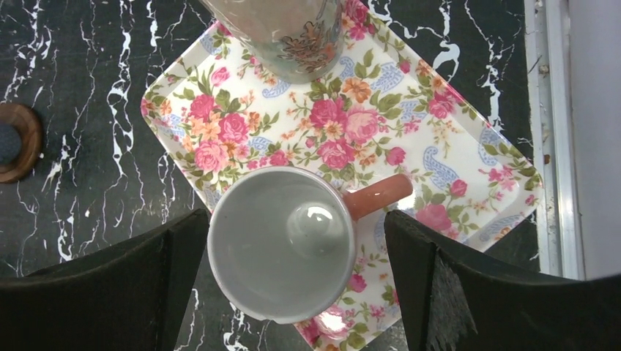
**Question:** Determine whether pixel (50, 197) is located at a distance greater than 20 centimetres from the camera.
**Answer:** Yes

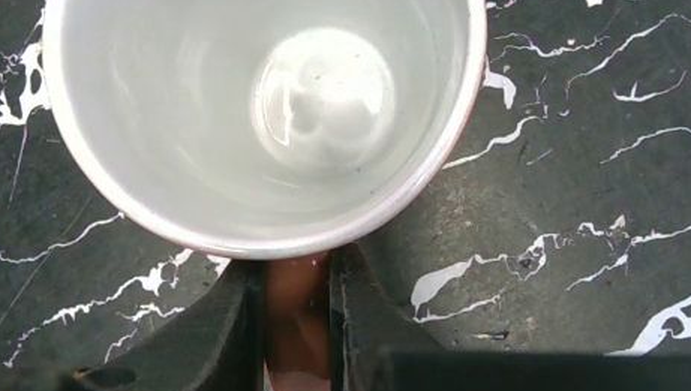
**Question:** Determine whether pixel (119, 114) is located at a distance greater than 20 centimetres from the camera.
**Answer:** No

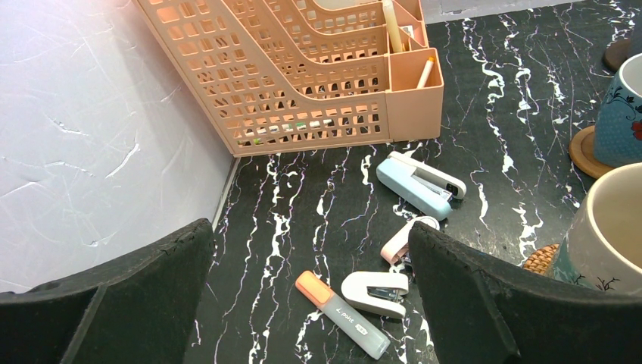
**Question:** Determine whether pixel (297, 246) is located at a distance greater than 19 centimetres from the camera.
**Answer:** Yes

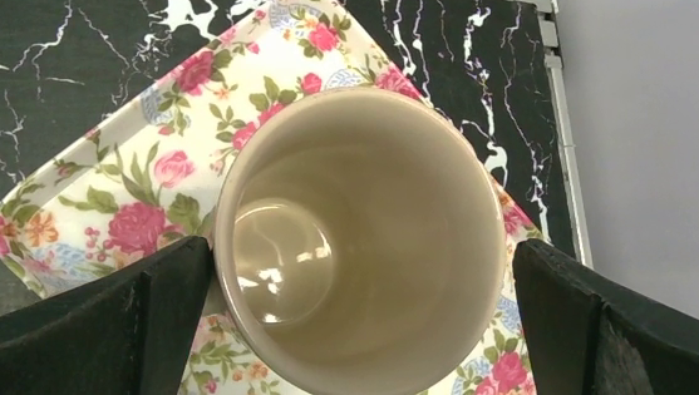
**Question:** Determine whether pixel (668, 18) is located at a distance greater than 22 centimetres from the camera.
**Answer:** Yes

